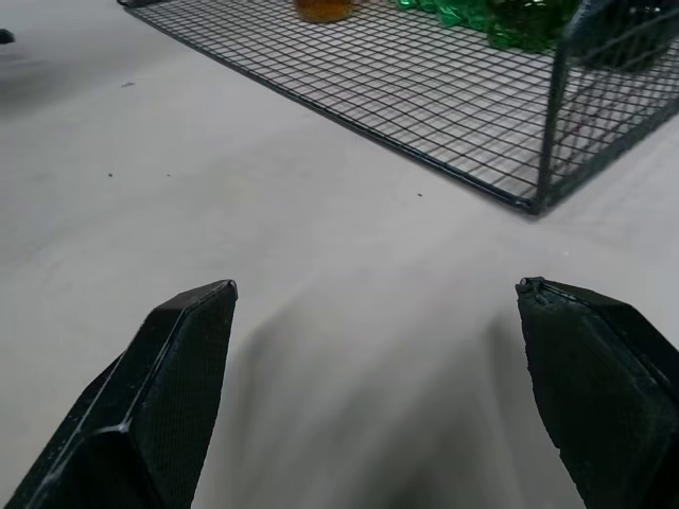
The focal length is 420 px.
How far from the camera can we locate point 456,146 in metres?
0.191

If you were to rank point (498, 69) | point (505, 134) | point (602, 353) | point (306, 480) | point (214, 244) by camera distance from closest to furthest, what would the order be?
point (602, 353)
point (306, 480)
point (214, 244)
point (505, 134)
point (498, 69)

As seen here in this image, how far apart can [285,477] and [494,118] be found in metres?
0.185

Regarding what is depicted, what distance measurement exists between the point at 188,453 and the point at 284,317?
0.209 feet

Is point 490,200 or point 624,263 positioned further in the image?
point 490,200

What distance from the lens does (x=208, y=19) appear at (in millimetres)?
379

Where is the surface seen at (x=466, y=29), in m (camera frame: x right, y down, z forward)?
(0.096, -0.163, 0.303)

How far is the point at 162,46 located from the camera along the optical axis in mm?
342

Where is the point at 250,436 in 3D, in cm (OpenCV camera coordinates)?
(-2.1, 4.7, 10.6)

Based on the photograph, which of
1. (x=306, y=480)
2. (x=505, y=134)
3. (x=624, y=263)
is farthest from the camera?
(x=505, y=134)

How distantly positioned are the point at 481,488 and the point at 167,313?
78mm

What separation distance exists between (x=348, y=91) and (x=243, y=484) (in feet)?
0.692

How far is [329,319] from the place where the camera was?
0.426 ft

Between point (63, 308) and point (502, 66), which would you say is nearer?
point (63, 308)

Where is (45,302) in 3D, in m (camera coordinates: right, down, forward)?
(-0.102, 0.018, 0.146)

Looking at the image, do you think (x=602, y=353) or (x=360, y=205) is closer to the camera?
(x=602, y=353)

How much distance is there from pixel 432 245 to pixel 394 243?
0.53 inches

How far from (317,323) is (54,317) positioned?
9.1 centimetres

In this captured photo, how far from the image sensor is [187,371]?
0.233 feet

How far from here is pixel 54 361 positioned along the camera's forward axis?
0.127 metres

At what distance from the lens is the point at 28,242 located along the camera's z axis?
0.171 meters

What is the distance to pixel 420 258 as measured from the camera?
14.4 cm

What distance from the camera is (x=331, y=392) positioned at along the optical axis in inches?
4.46
